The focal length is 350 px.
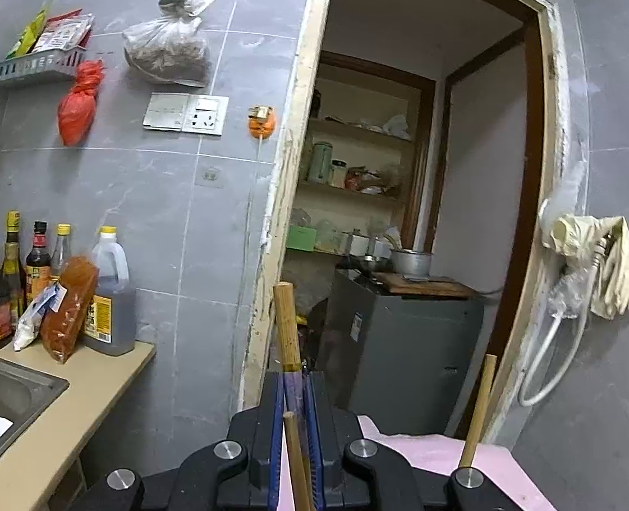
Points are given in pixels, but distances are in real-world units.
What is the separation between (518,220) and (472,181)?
668 mm

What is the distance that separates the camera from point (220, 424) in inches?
28.95

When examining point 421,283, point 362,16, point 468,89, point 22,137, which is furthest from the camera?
point 362,16

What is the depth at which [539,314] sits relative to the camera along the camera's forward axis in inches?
30.95

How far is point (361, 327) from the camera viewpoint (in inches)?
46.32

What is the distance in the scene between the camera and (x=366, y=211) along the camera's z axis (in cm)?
209.1

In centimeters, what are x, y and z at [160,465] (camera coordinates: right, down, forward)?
(-40.3, 54.3, 71.8)

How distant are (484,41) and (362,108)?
0.89 m

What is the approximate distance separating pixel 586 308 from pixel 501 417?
1.351 feet

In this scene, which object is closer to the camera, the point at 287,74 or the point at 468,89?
the point at 287,74

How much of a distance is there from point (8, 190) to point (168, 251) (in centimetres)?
47.9

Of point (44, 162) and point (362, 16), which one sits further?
point (362, 16)

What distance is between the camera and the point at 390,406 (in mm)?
1176

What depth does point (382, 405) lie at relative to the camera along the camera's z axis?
1.17m

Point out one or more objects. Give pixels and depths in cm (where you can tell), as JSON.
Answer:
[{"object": "thick wooden chopstick", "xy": [287, 324]}, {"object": "beige counter", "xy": [35, 465], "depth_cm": 25.2}]

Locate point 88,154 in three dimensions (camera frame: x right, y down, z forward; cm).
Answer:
(-48.8, -23.8, 62.0)

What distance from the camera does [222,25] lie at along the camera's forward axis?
62.4 cm

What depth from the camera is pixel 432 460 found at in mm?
445
